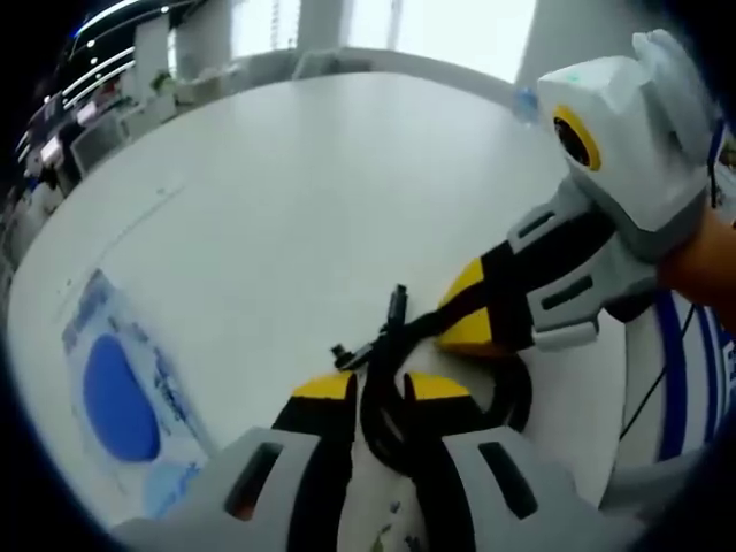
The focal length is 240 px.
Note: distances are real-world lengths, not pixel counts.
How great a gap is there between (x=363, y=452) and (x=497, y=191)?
1.080 feet

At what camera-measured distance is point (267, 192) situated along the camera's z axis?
23.0 cm

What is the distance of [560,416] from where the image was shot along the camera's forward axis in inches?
4.68

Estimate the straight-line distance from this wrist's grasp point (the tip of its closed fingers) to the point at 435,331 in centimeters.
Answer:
5.0

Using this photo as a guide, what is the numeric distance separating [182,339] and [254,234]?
109 mm

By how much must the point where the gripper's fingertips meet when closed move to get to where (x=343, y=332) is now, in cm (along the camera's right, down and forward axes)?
(-1.9, -1.1, 2.5)

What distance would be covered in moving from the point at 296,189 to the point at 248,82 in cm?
217.7

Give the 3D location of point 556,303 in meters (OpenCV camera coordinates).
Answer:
(0.082, 0.015, 0.090)

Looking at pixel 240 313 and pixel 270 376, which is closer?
pixel 270 376

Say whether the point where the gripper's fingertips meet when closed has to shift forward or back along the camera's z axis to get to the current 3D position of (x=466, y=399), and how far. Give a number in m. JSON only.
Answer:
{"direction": "back", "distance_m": 0.046}

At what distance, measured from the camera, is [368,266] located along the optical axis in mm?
185

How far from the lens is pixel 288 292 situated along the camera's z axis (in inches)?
6.36

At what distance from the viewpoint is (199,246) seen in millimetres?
175

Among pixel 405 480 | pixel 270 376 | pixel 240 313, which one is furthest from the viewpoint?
pixel 240 313

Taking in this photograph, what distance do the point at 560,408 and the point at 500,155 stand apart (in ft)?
1.461

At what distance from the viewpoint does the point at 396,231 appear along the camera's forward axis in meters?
0.213

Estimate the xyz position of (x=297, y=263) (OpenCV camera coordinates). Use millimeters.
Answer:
(-61, -5, 178)

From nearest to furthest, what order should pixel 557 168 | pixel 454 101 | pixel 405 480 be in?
pixel 405 480
pixel 557 168
pixel 454 101

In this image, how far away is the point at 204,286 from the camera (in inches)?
6.00

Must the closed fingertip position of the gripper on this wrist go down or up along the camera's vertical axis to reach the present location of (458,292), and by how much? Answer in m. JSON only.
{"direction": "up", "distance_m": 0.037}

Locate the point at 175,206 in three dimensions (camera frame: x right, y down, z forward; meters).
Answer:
(-0.237, -0.075, 0.205)

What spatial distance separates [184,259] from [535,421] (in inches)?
12.00

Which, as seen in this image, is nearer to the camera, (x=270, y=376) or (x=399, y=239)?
(x=270, y=376)

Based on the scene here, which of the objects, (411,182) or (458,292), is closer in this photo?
(458,292)

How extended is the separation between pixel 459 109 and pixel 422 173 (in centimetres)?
57.7

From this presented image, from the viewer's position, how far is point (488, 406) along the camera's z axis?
0.126 metres

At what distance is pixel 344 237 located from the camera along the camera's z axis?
201 mm
